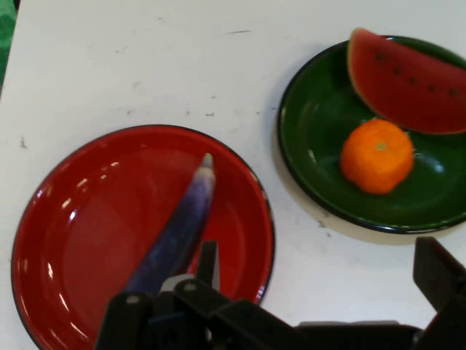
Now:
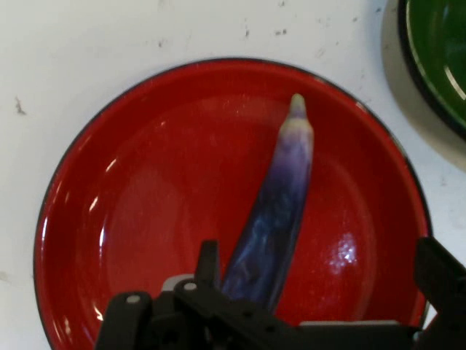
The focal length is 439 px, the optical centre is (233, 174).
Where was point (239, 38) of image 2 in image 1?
[182, 115]
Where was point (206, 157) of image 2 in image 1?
[145, 189]
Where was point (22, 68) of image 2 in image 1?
[29, 117]
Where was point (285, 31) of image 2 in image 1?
[212, 114]
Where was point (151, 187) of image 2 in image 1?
[103, 206]
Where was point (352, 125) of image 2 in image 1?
[239, 176]
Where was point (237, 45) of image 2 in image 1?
[179, 119]
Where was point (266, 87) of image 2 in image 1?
[190, 147]
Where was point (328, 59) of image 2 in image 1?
[237, 135]
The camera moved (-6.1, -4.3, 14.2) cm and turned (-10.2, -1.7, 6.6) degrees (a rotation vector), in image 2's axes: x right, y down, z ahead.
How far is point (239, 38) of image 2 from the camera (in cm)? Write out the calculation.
Match in image 1: (182, 115)
Lens distortion: small
Corrected for the turn = (182, 115) rotated by (10.2, 1.7, -6.6) degrees = (182, 39)
Parallax in x = 182 - 239 = -57 px
Pixels from centre = 182 - 233 = -51 px
Depth = (focal length × move right - pixels from centre × move ahead) / parallax = (439 × (-6.1) - (-51) × 14.2) / (-57) = (-2677.9 - (-724.2)) / (-57) = -1953.7 / (-57) = 34.3 cm
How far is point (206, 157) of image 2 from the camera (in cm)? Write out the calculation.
Match in image 1: (145, 189)
Lens distortion: small
Corrected for the turn = (145, 189) rotated by (10.2, 1.7, -6.6) degrees = (156, 120)
Parallax in x = 156 - 206 = -50 px
Pixels from centre = 156 - 233 = -77 px
Depth = (focal length × move right - pixels from centre × move ahead) / parallax = (439 × (-6.1) - (-77) × 14.2) / (-50) = (-2677.9 - (-1093.4)) / (-50) = -1584.5 / (-50) = 31.7 cm
